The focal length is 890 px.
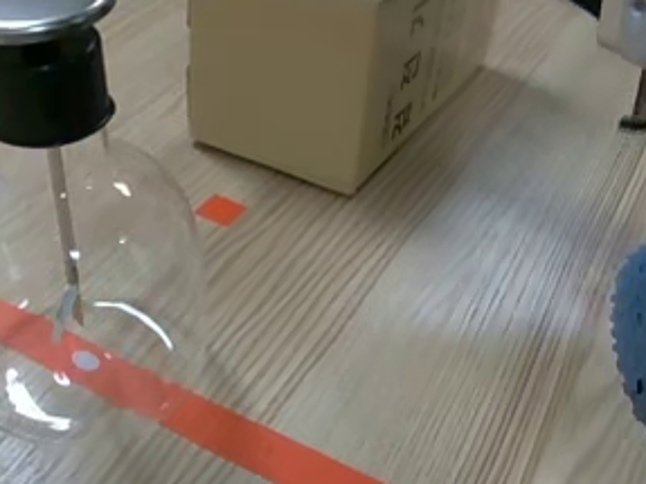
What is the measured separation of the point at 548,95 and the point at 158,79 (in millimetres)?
226

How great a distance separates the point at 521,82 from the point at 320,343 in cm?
25.8

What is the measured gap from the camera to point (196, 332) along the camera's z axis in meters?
0.330

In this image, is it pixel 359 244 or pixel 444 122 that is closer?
pixel 359 244

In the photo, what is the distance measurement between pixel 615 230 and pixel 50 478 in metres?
0.280

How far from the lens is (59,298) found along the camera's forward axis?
270mm

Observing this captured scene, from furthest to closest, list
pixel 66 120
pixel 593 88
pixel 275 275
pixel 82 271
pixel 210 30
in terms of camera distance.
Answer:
pixel 593 88
pixel 210 30
pixel 275 275
pixel 82 271
pixel 66 120

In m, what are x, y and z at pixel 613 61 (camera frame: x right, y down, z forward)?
(0.176, -0.111, 0.573)

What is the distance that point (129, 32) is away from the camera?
564 millimetres

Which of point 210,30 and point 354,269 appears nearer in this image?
point 354,269

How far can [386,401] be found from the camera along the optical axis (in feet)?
1.103

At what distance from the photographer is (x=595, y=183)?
46.3 cm

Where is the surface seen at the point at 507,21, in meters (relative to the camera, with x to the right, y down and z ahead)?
(0.121, -0.147, 0.609)

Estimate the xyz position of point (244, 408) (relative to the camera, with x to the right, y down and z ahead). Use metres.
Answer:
(-0.030, 0.062, 0.326)

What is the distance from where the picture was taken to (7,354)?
0.274 metres

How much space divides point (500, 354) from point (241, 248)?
0.120 m

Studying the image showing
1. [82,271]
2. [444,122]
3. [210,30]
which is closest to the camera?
[82,271]

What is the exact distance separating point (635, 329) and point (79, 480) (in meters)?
0.230

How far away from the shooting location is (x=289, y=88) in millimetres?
417

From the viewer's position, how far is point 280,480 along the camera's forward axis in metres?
0.303

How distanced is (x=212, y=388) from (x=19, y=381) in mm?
79

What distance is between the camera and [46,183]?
0.257 metres
